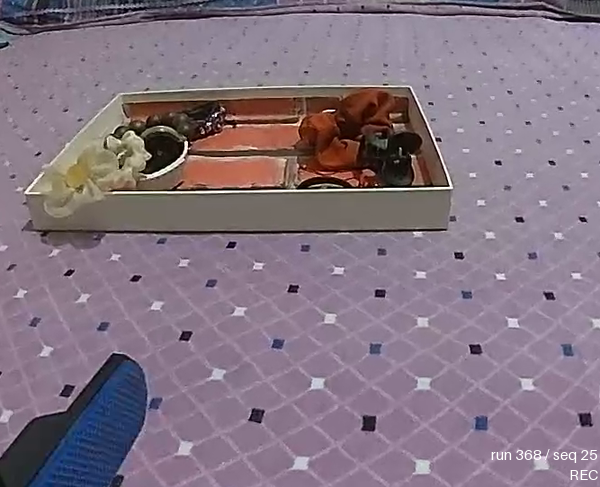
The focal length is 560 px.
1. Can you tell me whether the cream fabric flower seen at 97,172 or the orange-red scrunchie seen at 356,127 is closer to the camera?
the cream fabric flower
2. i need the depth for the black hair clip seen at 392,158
approx. 44.8 cm
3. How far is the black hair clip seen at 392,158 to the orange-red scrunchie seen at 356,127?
approx. 6.6 cm
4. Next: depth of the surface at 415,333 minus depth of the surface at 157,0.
approx. -87.7 cm
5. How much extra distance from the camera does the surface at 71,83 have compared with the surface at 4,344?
approx. 48.7 cm
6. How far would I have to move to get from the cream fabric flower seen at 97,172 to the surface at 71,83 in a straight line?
approx. 49.1 cm
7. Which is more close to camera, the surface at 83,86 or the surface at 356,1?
the surface at 83,86
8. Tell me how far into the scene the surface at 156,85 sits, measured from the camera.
approx. 73.3 cm
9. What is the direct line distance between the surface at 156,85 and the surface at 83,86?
approx. 13.9 cm
